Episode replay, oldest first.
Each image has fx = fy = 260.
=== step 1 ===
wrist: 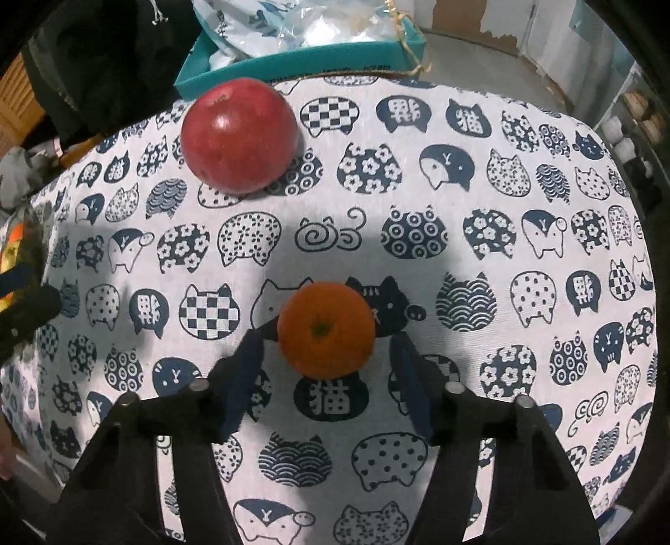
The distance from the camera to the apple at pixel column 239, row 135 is 109 millimetres.
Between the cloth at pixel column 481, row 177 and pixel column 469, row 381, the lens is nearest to pixel column 469, row 381.
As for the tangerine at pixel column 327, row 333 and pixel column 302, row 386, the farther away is pixel column 302, row 386.
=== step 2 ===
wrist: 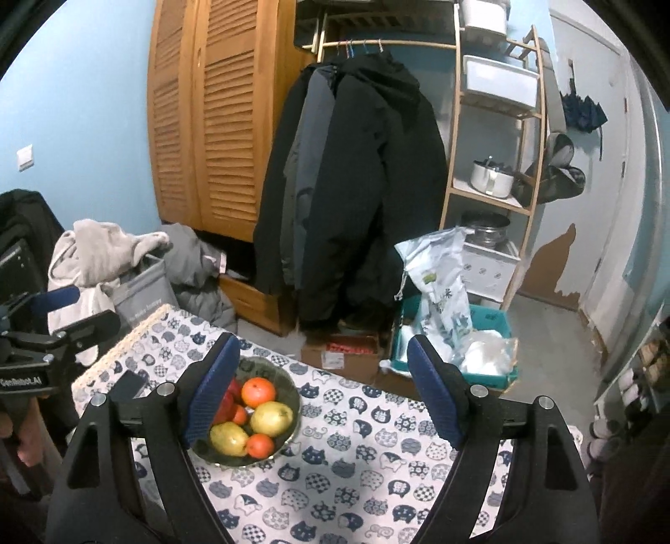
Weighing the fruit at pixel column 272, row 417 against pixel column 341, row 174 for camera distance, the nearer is the fruit at pixel column 272, row 417.
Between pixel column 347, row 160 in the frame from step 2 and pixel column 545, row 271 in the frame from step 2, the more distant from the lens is pixel column 545, row 271 in the frame from step 2.
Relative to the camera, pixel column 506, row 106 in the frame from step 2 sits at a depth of 535 millimetres.
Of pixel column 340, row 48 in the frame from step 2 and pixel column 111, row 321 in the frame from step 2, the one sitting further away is pixel column 340, row 48 in the frame from step 2.
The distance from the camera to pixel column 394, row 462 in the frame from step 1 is 108 millimetres.
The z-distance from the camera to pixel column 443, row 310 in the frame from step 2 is 596 millimetres.
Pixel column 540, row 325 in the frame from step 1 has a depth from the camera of 118 millimetres.
